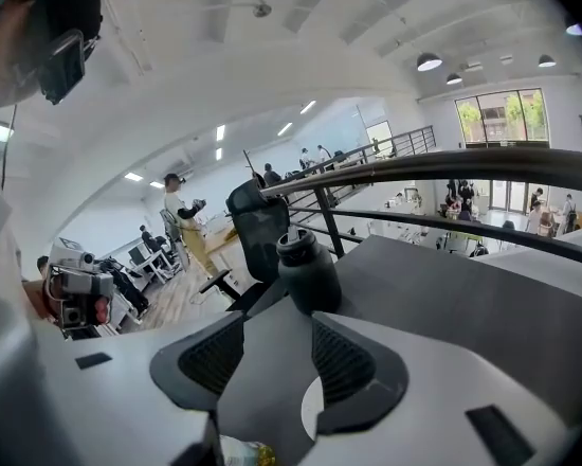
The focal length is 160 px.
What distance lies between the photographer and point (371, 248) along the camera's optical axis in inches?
20.60

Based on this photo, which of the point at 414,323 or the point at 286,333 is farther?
the point at 286,333

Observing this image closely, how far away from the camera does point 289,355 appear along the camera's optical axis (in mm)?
305

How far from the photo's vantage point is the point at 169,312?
2297 mm

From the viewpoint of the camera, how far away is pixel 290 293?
38.7cm

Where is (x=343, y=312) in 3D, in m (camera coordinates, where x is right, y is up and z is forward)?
(0.130, -0.192, 0.358)

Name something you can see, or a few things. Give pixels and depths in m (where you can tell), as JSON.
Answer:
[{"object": "dark flask", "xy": [308, 272], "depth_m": 0.334}, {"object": "plate", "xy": [310, 411]}]

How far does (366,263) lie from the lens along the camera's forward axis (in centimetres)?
47.5

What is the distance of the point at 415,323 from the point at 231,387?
0.424 meters

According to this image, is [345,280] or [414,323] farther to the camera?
[345,280]

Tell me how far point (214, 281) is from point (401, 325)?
39.02 inches

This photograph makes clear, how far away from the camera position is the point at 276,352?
32.2 cm

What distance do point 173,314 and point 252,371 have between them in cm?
301.6

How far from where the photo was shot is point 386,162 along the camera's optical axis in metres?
0.425

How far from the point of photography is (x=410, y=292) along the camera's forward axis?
12.75 inches

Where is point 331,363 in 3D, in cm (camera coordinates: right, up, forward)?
(2.6, -7.8, 7.9)

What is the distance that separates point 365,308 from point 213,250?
4.655 feet
